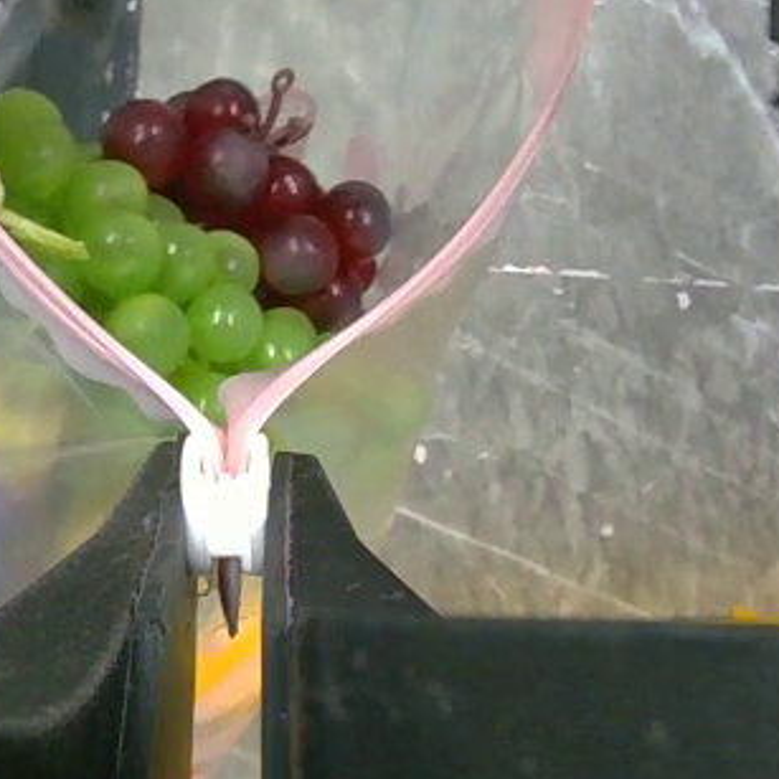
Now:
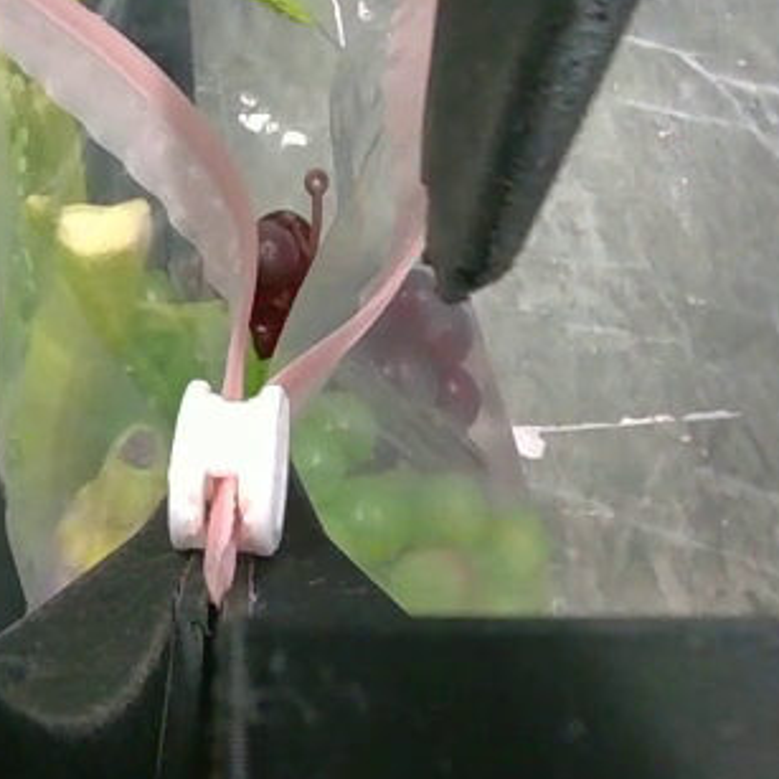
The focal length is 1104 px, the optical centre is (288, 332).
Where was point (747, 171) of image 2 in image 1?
[661, 52]
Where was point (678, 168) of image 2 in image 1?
[600, 38]
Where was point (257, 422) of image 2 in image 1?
moved
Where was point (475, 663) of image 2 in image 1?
on the gripper
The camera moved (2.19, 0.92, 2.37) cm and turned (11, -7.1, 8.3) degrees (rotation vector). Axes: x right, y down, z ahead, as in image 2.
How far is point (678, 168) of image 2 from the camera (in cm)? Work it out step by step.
Same point in image 1: (600, 38)
Lens distortion: small
Corrected for the turn = (600, 38) rotated by (-11, 7.1, -8.3) degrees = (708, 197)
Parallax in x = 708 - 678 = 30 px
Pixels from centre = 708 - 288 = 420 px
Depth = (focal length × move right - pixels from centre × move ahead) / parallax = (1104 × 2.19 - 420 × 2.37) / 30 = (2417.76 - 995.4) / 30 = 1422.36 / 30 = 47.4 cm
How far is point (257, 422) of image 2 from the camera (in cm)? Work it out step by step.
Same point in image 1: it moved, so can't triangulate
Depth by eye ≈ 11.1 cm
